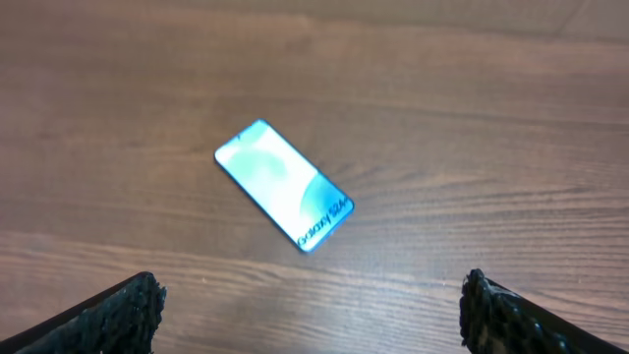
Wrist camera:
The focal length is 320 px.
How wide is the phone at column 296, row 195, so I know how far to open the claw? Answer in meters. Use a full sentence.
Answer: The estimated width of the phone at column 296, row 195 is 0.072 meters.
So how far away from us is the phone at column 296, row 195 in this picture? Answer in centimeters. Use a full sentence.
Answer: In this image, the depth of the phone at column 296, row 195 is roughly 34.2 centimeters.
